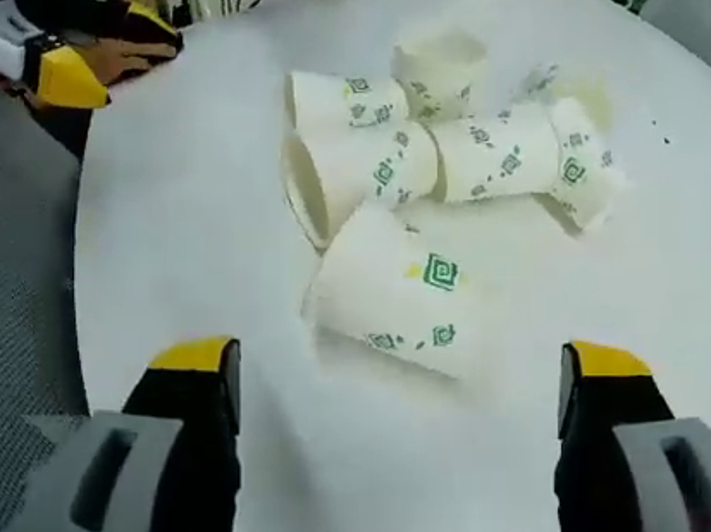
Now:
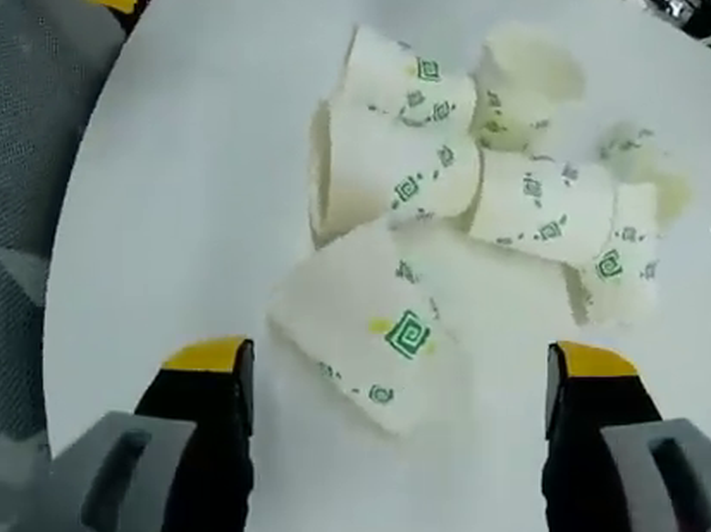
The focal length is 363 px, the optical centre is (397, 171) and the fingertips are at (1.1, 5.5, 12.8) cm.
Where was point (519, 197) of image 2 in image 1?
[473, 147]
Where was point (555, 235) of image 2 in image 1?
[516, 165]
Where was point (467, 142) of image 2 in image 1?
[413, 125]
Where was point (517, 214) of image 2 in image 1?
[478, 162]
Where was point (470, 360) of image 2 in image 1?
[497, 287]
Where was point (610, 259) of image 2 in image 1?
[571, 166]
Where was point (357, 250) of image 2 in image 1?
[368, 225]
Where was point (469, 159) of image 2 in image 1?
[420, 135]
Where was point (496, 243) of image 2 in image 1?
[472, 197]
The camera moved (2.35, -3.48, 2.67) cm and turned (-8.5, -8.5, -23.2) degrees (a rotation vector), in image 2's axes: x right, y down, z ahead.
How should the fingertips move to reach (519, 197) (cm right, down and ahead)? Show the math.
Match in image 1: (473, 147)
Lens distortion: small
Corrected for the turn = (473, 147) rotated by (8.5, 8.5, 23.2) degrees = (546, 136)
Shift in y = 136 − 197 = -61 px
Pixels from centre = 136 − 171 = -35 px
Depth = (focal length × move down − pixels from centre × move ahead) / shift = (363 × (-3.48) − (-35) × 2.67) / (-61) = (-1263.24 − (-93.45)) / (-61) = -1169.79 / (-61) = 19.2 cm
Right of the camera ≈ 6.7 cm
Down from the camera ≈ 1.4 cm
From the fingertips = (right, down, depth) − fingertips = (6.7, 1.4, 19.2) − (1.1, 5.5, 12.8) = (5.6, -4.1, 6.4) cm
Between the fingers? no
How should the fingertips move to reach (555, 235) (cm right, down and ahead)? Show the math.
Match in image 1: (516, 165)
Lens distortion: small
Corrected for the turn = (516, 165) rotated by (8.5, 8.5, 23.2) degrees = (582, 172)
Shift in y = 172 − 235 = -63 px
Pixels from centre = 172 − 171 = 1 px
Depth = (focal length × move down − pixels from centre × move ahead) / shift = (363 × (-3.48) − 1 × 2.67) / (-63) = (-1263.24 − 2.67) / (-63) = -1265.91 / (-63) = 20.1 cm
Right of the camera ≈ 9.4 cm
Down from the camera ≈ 3.8 cm
From the fingertips = (right, down, depth) − fingertips = (9.4, 3.8, 20.1) − (1.1, 5.5, 12.8) = (8.3, -1.7, 7.3) cm
Between the fingers? no
